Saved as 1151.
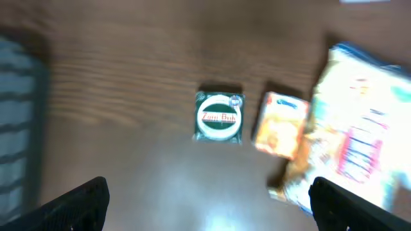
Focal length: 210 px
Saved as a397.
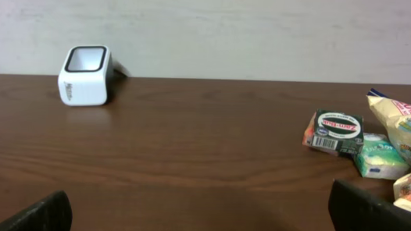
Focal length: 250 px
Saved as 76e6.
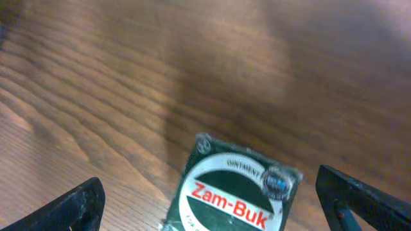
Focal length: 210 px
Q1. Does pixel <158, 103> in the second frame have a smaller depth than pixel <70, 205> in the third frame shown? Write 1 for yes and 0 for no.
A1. 0

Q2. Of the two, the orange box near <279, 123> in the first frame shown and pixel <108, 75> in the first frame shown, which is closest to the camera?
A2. orange box near <279, 123> in the first frame shown

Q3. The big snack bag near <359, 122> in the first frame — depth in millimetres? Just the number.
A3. 247

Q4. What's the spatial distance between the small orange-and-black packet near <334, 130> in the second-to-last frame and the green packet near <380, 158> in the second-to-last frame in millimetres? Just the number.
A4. 65

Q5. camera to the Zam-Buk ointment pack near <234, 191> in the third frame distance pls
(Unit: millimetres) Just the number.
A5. 113

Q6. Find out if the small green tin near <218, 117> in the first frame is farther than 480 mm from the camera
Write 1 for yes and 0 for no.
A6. 0

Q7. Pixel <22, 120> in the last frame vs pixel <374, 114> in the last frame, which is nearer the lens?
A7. pixel <374, 114> in the last frame

